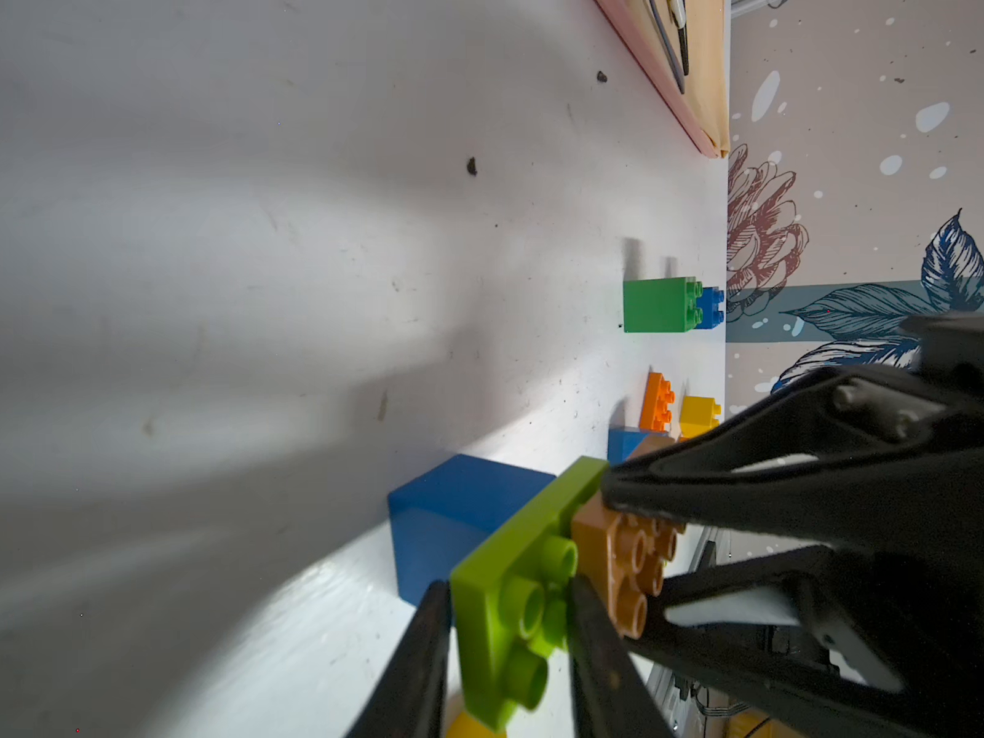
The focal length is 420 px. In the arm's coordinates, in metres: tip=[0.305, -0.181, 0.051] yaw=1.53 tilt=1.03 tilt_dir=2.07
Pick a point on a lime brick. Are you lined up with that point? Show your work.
Lime brick: at (515, 575)
Going straight down, the gripper lands at: (422, 563)
Offset right in the picture: about -0.008 m, after correcting for the viewing angle (in raw pixels, the point is right of the landing spot)
Offset up in the picture: about 0.010 m, after correcting for the viewing angle (in raw pixels, the point is below the landing spot)
Picture right, in the arm's axes = (cos(yaw), sin(yaw)) = (cos(1.53), sin(1.53)) = (0.041, 0.999)
Picture up, in the arm's axes = (-sin(yaw), cos(yaw)) = (-0.999, 0.041)
Move = offset right * picture right + offset up * picture up = -0.008 * (0.041, 0.999) + 0.010 * (-0.999, 0.041) = (-0.010, -0.008) m
Goal = tip + move = (0.305, -0.181) + (-0.010, -0.008) = (0.295, -0.189) m
Distance to move = sqrt((-0.010)^2 + (-0.008)^2) = 0.013 m
Lined up (within 0.02 m)? 0.013 < 0.02, so yes
